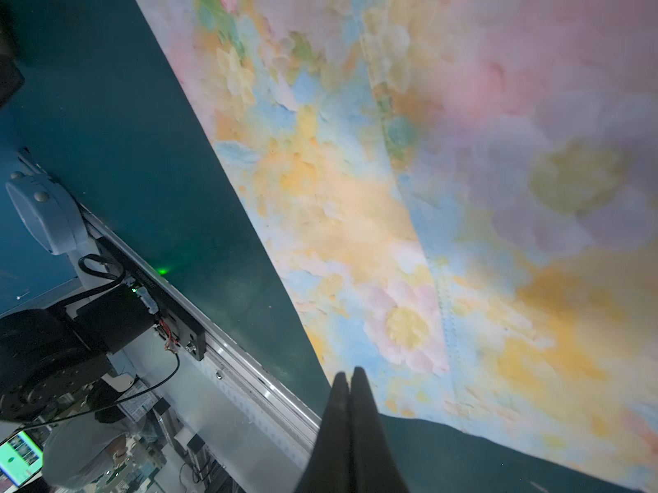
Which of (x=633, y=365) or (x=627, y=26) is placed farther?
(x=633, y=365)

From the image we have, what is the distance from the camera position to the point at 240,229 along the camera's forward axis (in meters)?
0.194

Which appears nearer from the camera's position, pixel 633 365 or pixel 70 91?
pixel 633 365

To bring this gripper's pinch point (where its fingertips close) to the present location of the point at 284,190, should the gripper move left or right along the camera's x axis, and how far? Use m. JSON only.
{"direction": "left", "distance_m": 0.027}

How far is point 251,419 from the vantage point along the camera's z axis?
387mm

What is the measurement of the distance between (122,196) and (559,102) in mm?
346

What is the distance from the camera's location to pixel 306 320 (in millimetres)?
195

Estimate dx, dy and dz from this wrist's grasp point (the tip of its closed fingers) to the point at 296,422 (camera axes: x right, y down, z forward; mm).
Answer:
(-38, 128, 209)

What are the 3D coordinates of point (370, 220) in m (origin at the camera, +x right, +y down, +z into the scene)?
(0.019, -0.012, 0.126)

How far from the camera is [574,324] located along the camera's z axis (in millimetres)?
98

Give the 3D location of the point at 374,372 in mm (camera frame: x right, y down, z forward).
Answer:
(29, 73, 176)

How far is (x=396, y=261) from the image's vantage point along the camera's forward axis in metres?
0.129

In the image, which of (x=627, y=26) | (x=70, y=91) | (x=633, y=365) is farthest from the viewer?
(x=70, y=91)

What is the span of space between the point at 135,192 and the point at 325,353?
0.727ft

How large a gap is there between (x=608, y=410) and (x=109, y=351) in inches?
16.67

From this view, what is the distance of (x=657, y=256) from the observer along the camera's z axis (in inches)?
3.01

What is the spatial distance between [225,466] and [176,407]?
0.562 feet

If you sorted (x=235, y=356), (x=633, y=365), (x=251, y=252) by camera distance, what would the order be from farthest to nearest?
1. (x=235, y=356)
2. (x=251, y=252)
3. (x=633, y=365)

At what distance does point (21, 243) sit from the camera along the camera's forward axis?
0.512m

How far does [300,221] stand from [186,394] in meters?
0.546

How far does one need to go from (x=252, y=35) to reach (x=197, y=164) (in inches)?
3.81

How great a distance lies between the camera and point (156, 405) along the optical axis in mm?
717

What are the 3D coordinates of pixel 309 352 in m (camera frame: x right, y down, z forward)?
(-0.014, 0.076, 0.222)

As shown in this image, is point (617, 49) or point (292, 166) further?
point (292, 166)

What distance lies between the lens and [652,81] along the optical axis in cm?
6.1

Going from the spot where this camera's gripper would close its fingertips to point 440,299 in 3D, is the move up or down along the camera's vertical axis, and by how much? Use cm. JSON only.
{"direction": "up", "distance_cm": 2.2}

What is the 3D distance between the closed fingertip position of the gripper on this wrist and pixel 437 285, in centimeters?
5.9
